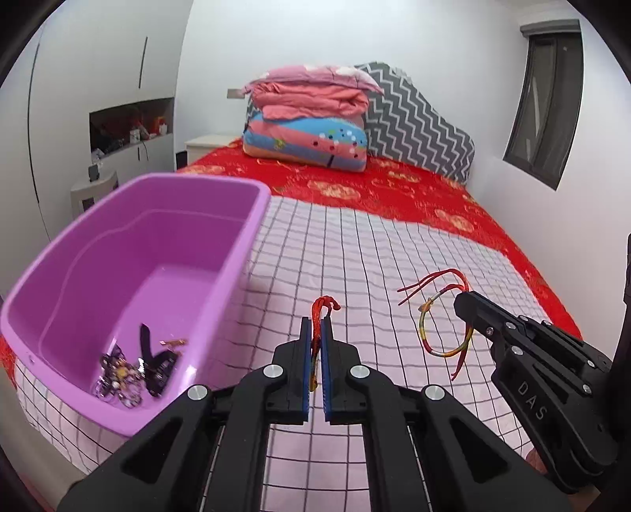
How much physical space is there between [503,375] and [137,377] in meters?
0.39

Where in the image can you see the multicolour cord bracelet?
(442, 335)

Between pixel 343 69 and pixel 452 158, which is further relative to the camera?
pixel 452 158

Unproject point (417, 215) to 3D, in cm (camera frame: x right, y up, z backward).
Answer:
(41.6, 19.7, -91.5)

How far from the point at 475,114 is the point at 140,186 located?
7.506ft

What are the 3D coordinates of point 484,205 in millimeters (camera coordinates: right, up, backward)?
(1505, 519, -1741)

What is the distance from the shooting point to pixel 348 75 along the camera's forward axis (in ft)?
3.10

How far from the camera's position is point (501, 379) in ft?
0.25

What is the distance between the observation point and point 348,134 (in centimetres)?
104.4

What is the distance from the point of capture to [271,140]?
104.8 centimetres

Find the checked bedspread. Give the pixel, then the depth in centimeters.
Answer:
[355, 252], 59.5 centimeters

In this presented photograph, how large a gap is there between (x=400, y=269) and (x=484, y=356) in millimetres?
293

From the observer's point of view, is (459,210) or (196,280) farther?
(459,210)

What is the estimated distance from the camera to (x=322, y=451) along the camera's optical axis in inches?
9.10

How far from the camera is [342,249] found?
59.7cm

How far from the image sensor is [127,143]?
4.663 feet

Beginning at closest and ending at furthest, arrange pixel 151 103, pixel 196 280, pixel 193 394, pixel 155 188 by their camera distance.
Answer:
pixel 193 394
pixel 155 188
pixel 196 280
pixel 151 103

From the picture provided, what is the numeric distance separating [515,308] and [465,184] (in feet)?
5.32

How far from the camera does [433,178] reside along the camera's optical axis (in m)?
1.56

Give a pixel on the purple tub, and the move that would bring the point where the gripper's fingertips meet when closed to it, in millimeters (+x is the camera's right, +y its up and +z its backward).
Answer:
(252,221), offset (-68, 81, -125)
